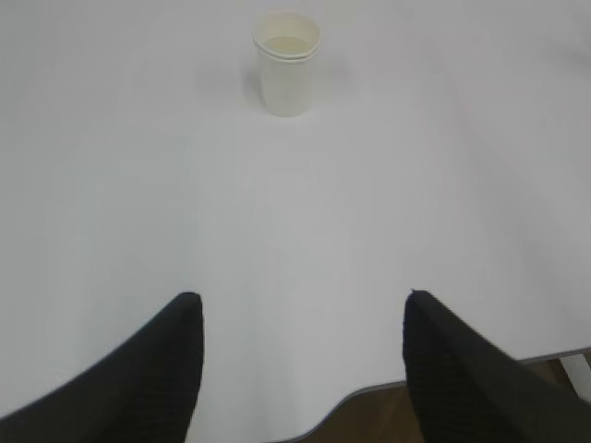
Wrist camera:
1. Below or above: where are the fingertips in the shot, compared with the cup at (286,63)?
below
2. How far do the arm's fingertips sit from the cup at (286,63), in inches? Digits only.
14
